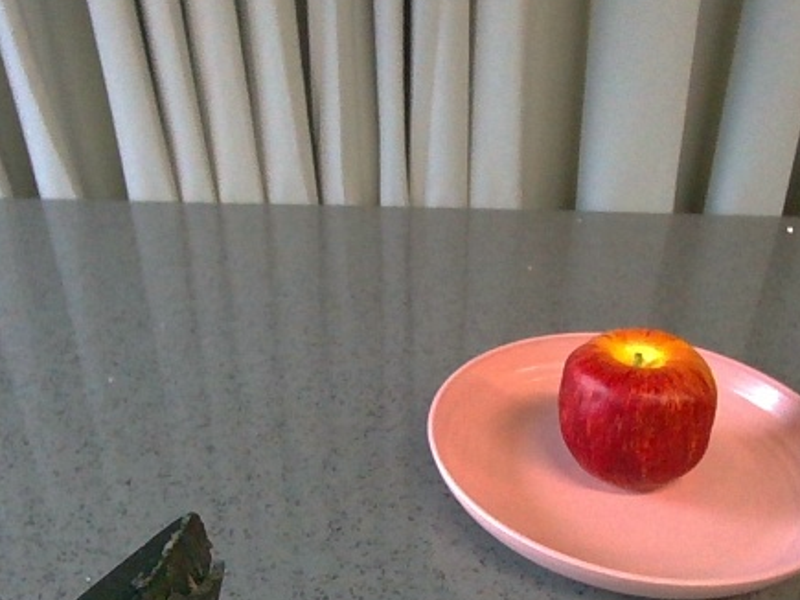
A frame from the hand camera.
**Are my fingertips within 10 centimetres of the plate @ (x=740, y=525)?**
no

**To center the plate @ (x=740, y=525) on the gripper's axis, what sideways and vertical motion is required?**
12.6 centimetres right, 15.5 centimetres down

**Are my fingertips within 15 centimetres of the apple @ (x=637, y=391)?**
no

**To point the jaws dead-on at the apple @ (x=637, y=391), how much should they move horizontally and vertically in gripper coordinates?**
7.5 centimetres right, 9.4 centimetres down

